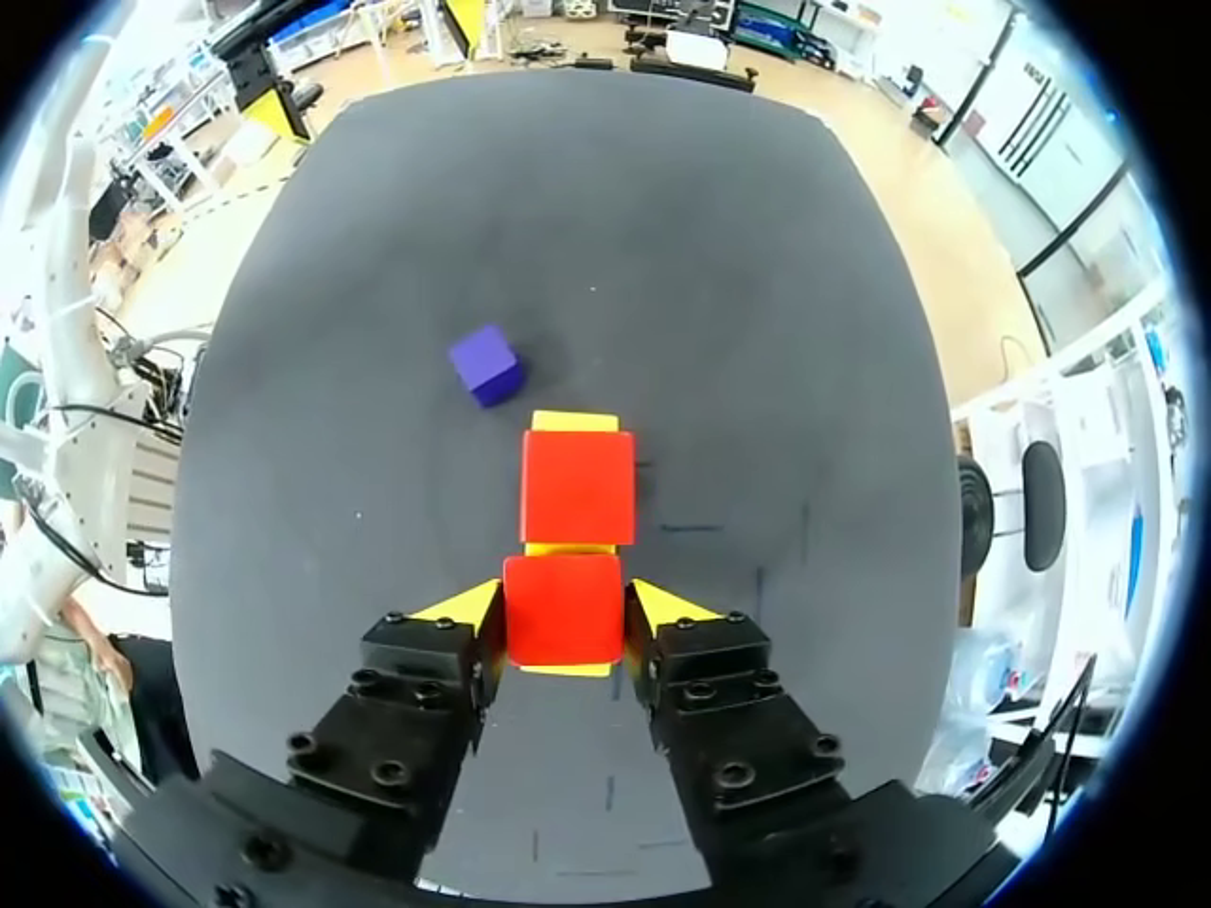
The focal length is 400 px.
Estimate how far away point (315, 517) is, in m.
0.21
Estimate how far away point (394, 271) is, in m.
0.26
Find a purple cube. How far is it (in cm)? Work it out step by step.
Pixel: (489, 367)
Opposite edges: (462, 382), (513, 351)
Size in pixels = √((513 − 462)² + (382 − 351)²) = 60 px
Actual size ≈ 3.1 cm
Depth = focal length × actual size ÷ size in pixels = 400 × 3.1 ÷ 60 = 20.7 cm
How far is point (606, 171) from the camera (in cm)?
28.4
